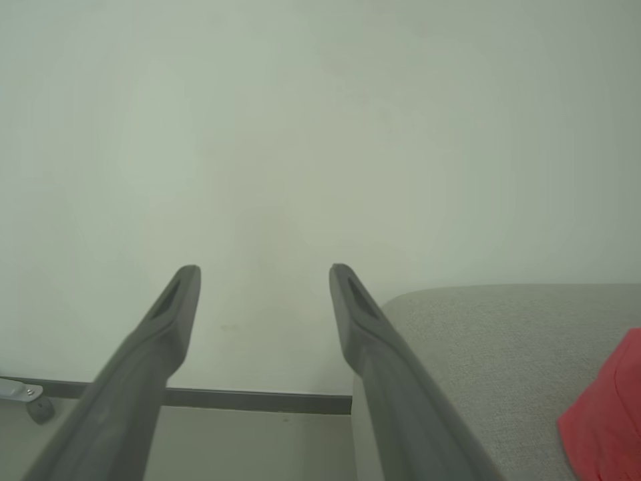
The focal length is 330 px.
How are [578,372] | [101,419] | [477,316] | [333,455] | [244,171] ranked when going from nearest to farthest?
[101,419] < [578,372] < [477,316] < [244,171] < [333,455]

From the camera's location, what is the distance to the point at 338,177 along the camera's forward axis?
19.27 inches

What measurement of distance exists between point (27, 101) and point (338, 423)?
0.781 meters

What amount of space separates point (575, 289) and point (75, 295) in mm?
822

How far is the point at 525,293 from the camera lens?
455 mm

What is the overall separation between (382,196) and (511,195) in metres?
0.174

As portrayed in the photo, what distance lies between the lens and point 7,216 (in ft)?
1.690

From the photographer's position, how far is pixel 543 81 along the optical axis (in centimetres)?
44.3

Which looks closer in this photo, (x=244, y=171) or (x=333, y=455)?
(x=244, y=171)

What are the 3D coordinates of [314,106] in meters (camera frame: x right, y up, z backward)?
(-0.010, 0.179, -0.457)

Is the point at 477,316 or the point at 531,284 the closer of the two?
the point at 477,316

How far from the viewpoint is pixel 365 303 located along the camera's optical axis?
9.7 centimetres

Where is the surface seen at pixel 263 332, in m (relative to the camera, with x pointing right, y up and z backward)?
(-0.107, -0.170, -0.590)

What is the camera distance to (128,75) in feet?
1.452

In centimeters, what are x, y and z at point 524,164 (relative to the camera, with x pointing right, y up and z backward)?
(26.9, 10.1, -47.9)

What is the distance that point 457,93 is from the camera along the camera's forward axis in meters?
0.450

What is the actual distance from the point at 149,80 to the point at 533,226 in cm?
58.3

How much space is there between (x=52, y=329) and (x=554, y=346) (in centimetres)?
83.3

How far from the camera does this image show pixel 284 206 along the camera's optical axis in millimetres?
506

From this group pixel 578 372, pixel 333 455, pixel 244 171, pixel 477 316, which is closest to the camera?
pixel 578 372

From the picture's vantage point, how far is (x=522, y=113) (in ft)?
1.499

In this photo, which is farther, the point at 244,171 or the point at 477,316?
the point at 244,171

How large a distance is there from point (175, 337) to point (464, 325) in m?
0.372
